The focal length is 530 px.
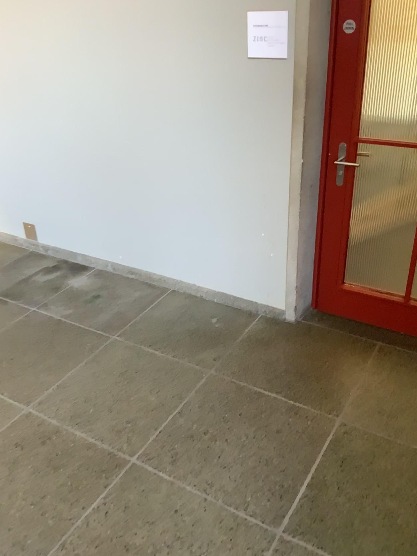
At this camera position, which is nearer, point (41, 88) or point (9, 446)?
point (9, 446)

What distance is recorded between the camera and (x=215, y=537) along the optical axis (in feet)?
6.71

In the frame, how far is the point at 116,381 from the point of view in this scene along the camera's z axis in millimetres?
2858

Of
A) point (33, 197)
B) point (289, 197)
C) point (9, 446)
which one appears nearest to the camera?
point (9, 446)

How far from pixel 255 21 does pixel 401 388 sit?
6.43ft

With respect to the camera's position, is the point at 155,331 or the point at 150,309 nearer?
the point at 155,331

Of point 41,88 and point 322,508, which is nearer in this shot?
point 322,508

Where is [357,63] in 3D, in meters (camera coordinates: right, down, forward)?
(0.73, -1.06, 2.59)

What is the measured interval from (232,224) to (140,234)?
77 cm

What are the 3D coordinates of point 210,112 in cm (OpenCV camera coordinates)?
(1, -91, 292)

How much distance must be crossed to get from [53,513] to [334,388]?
1450mm

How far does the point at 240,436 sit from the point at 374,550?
2.46 feet

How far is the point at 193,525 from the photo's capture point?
2.09 m

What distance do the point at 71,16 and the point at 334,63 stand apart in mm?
1594

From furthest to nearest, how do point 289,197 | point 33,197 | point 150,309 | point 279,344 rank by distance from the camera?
point 33,197 → point 150,309 → point 279,344 → point 289,197

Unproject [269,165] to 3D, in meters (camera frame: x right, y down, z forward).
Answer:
(0.33, -0.61, 2.85)

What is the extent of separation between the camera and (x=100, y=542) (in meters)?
2.05

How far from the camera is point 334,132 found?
2.77 meters

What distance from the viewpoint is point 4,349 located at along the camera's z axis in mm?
3168

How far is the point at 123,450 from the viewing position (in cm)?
244

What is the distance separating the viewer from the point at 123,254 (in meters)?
3.83

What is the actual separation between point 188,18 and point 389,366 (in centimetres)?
212

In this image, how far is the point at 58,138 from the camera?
3633 mm
